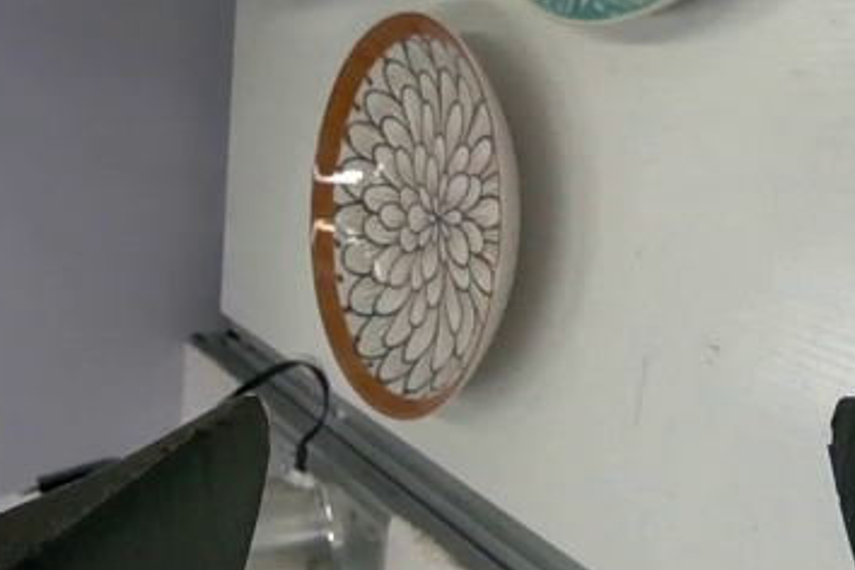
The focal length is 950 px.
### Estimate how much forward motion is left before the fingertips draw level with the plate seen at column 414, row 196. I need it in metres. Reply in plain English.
In the gripper's forward direction, the gap from the tips to the plate seen at column 414, row 196 measures 0.292 metres.

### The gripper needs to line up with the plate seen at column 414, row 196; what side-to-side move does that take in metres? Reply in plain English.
Compared with the fingertips, the plate seen at column 414, row 196 sits off to the side by 0.072 metres to the left.

